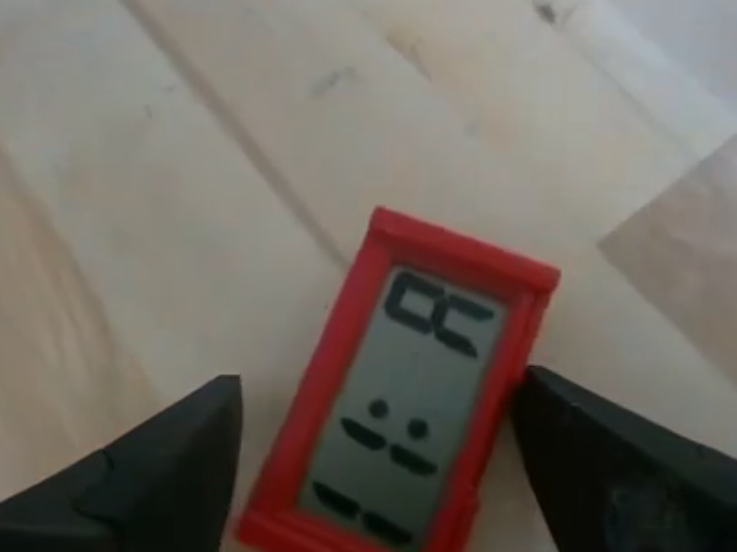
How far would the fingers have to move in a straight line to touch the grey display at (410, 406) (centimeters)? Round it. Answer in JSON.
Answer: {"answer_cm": 1}
